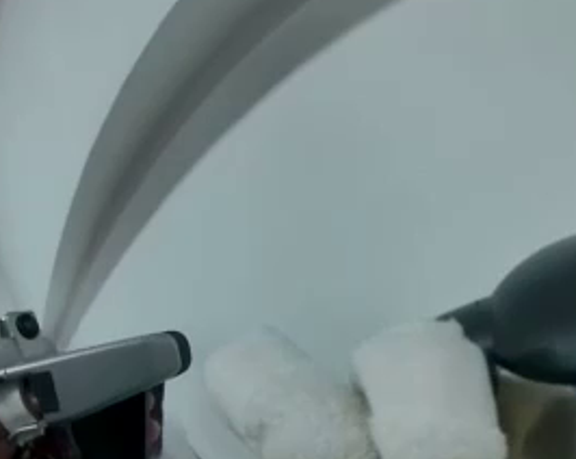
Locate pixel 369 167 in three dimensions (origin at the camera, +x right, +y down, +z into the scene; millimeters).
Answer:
(127, -104, 533)

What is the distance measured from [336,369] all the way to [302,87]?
1.957ft

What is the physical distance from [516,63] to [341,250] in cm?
42.0

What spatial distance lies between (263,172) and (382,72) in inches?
11.61

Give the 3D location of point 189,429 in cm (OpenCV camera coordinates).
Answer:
(-54.8, 94.9, 148.9)

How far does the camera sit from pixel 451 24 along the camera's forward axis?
39.8cm

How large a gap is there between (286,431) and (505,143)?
468 millimetres

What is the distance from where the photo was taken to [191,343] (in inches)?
43.09

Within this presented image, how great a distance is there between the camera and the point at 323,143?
0.574m

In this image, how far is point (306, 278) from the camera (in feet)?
2.262

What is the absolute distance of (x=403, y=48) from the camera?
17.63 inches

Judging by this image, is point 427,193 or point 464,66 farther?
point 427,193

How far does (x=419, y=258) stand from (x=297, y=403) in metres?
0.494

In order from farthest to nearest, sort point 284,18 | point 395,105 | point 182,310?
point 182,310, point 284,18, point 395,105

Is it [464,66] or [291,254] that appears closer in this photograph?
[464,66]

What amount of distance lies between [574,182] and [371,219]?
1.077 feet

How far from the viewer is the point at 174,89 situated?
0.730m

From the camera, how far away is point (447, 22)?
0.401m

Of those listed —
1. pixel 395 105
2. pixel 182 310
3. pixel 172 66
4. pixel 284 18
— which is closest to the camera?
pixel 395 105

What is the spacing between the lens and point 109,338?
1.649 m

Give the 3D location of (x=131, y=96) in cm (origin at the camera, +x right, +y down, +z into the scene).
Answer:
(-31.8, -26.7, 67.1)

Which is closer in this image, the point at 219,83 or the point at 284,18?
the point at 284,18

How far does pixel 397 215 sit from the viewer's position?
1.720 feet
